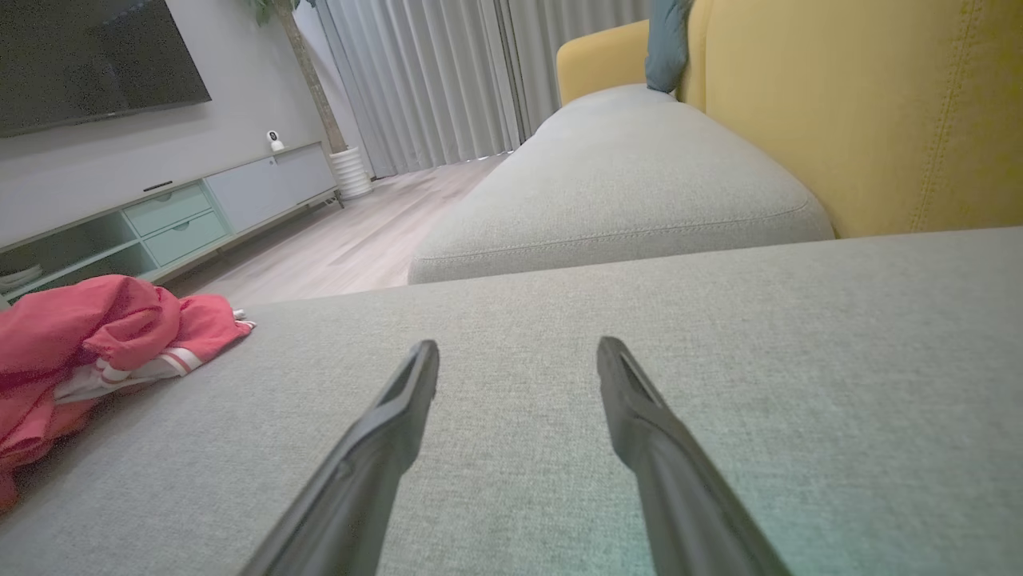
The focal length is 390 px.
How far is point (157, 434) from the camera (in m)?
0.240
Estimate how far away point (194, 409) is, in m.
0.255
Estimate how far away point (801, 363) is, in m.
0.164
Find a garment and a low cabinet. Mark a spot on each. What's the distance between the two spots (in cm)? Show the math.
Garment: pixel (88, 343), depth: about 25.7 cm
Low cabinet: pixel (160, 217), depth: about 180.8 cm
Gap across the image: about 146.4 cm
Depth gap = 180.8 - 25.7 = 155.1 cm
Total distance = sqrt(gap across the image^2 + depth gap^2) = sqrt(146.4^2 + 155.1^2) = 213.3 cm
